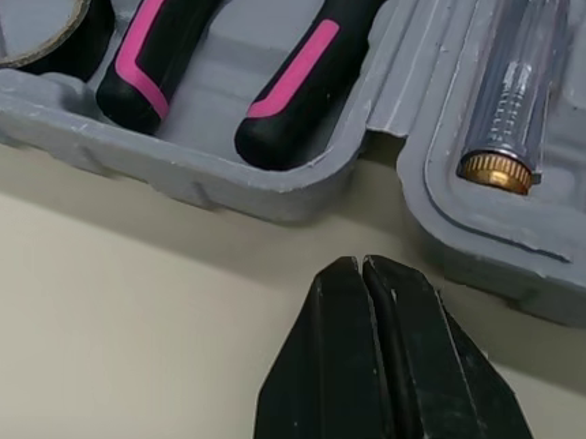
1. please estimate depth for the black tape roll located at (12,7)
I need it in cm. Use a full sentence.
The black tape roll located at (12,7) appears at a camera distance of 13.4 cm.
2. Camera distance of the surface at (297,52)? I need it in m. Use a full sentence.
Seen from the camera, the surface at (297,52) lies at a depth of 0.105 m.
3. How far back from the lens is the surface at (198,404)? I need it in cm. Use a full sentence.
The surface at (198,404) appears at a camera distance of 9.7 cm.
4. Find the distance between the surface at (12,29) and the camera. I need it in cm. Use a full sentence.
From the viewpoint of this photo, the surface at (12,29) is 13.0 cm away.
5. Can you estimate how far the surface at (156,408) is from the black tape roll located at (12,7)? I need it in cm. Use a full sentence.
Going straight from the black tape roll located at (12,7) to the surface at (156,408) covers 10.4 cm.
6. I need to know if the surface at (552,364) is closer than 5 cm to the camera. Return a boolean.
False
